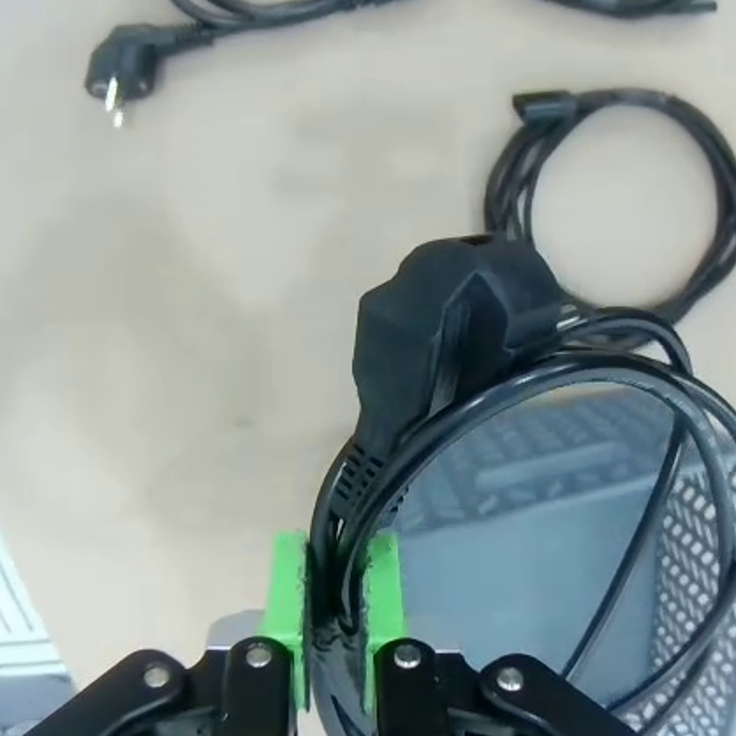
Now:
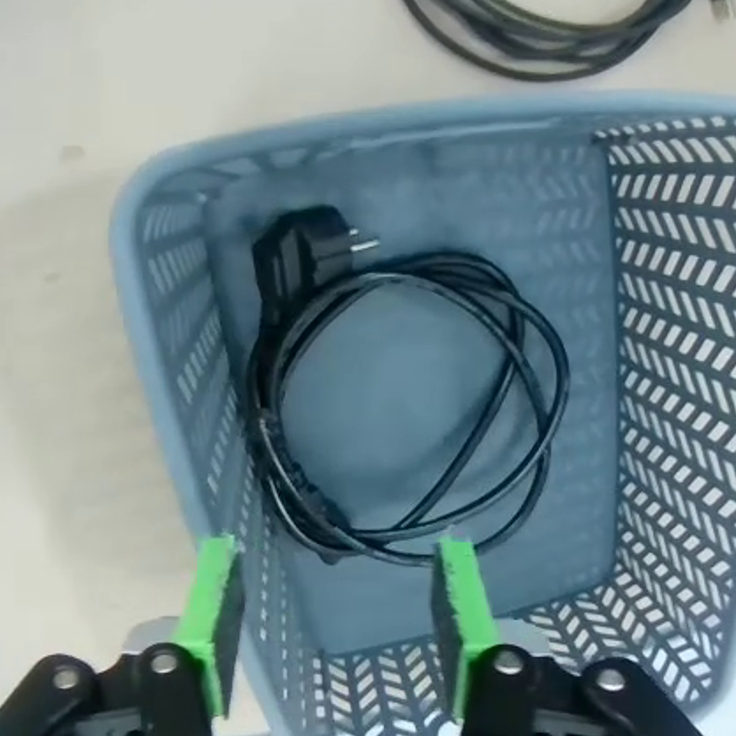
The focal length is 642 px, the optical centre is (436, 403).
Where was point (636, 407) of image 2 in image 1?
[668, 583]
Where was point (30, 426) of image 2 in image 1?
[216, 614]
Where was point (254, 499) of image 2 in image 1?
hidden
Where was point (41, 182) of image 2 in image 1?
[221, 450]
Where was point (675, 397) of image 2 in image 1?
[695, 588]
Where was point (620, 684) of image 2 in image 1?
on the gripper
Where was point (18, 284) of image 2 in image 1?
[206, 521]
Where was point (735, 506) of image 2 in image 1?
[730, 670]
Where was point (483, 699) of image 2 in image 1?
on the gripper
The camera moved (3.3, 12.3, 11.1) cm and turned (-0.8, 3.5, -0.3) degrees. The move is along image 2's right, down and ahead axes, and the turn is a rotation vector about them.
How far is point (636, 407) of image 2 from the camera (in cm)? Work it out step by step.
Same point in image 1: (668, 583)
Lens distortion: too large to triangulate
Estimated depth ≈ 33.7 cm
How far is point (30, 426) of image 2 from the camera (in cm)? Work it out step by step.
Same point in image 1: (216, 614)
Lens distortion: too large to triangulate
Estimated depth ≈ 28.1 cm
